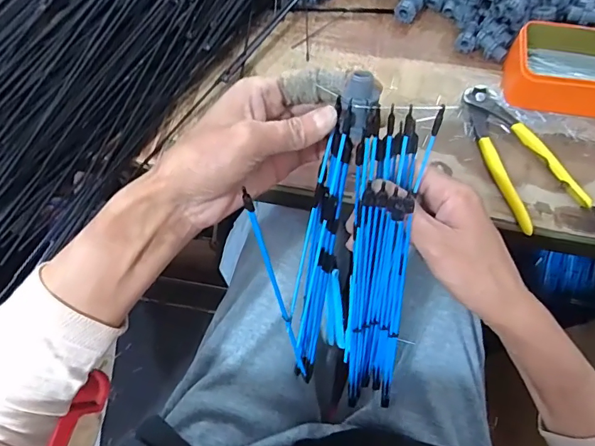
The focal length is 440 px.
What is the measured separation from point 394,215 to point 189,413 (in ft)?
1.017

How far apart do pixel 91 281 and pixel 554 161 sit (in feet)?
1.380

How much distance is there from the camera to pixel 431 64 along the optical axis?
1.606ft

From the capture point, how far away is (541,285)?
0.965m

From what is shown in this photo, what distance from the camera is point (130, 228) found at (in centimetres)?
28.6

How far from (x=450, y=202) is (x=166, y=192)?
18.1cm

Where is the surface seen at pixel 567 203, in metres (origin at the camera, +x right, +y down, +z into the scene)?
(0.264, -0.019, 0.418)

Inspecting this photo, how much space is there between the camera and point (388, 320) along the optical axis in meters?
0.372

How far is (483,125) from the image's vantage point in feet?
1.493

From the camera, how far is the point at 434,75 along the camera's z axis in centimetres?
48.4

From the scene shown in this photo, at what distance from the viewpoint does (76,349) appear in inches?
12.19

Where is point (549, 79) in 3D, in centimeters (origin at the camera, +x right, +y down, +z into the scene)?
(25.0, -14.2, 42.9)

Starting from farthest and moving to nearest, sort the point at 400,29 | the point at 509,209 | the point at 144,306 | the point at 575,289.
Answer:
the point at 144,306 > the point at 575,289 > the point at 400,29 > the point at 509,209

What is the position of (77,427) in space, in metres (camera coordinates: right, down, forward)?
(-0.492, 0.461, 1.006)

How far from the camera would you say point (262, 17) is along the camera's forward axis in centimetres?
50.0

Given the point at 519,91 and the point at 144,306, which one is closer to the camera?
the point at 519,91

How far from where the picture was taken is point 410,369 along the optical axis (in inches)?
17.63

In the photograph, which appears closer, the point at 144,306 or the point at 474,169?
the point at 474,169

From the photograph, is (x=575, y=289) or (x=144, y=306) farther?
(x=144, y=306)

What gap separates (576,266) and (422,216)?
83.7 cm

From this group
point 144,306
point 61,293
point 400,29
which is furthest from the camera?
point 144,306

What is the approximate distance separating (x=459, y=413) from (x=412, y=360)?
0.071 m

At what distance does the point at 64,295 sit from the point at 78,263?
0.076 ft
